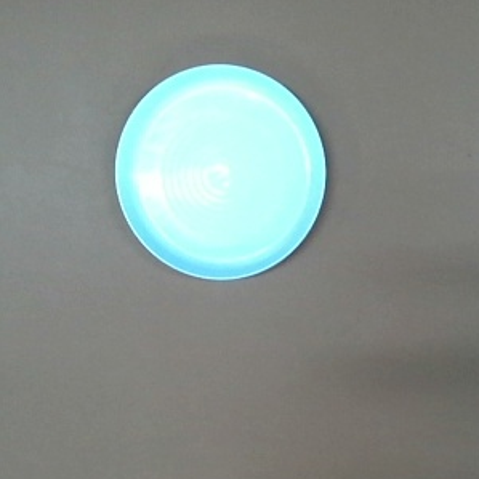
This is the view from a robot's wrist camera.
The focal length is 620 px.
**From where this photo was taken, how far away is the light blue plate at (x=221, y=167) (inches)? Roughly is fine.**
Around 22 in.

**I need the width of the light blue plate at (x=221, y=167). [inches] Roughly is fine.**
Around 7 in.

